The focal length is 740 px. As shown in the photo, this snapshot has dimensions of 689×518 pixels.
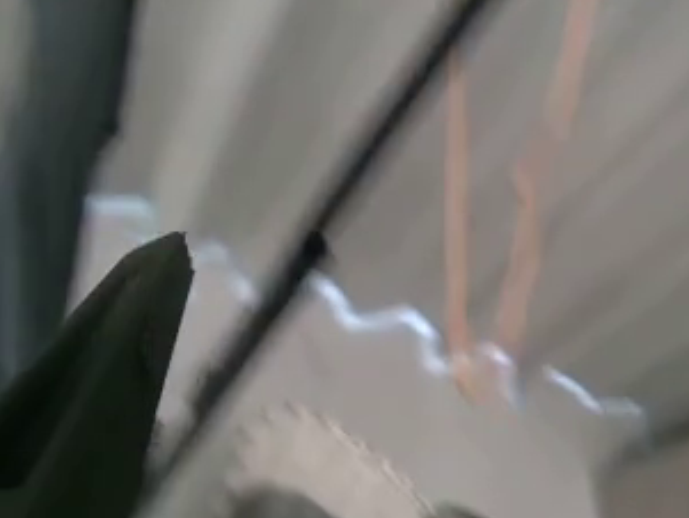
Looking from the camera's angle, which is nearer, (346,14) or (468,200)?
(346,14)

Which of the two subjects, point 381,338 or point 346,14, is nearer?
point 346,14

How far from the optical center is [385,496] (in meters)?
0.820

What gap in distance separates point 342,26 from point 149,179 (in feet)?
1.567

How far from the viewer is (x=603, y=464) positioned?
1.600 metres

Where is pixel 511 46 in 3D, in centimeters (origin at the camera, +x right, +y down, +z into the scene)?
(23.5, -29.6, 102.8)

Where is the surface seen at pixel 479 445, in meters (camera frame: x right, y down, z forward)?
(0.282, 0.389, 1.511)

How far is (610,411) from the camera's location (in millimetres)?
1696

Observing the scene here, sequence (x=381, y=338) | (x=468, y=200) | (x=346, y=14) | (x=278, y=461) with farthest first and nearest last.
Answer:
1. (x=381, y=338)
2. (x=468, y=200)
3. (x=346, y=14)
4. (x=278, y=461)

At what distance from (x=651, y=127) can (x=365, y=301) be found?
656mm

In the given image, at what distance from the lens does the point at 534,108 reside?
3.622 feet

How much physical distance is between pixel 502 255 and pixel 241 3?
634 mm

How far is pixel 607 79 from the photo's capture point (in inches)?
41.39

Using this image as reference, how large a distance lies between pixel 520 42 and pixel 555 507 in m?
0.969

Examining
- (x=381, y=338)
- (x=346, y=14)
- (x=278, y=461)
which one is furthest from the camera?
(x=381, y=338)

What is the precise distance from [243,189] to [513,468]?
0.799 metres

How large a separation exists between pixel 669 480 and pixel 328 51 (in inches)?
40.97

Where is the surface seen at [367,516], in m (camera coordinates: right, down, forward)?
(0.028, 0.302, 0.859)

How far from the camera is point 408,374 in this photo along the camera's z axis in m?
1.517

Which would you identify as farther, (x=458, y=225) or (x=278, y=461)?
(x=458, y=225)

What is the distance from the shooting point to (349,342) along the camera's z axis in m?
1.489

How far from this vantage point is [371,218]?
132.3 centimetres

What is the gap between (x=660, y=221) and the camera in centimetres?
123.5
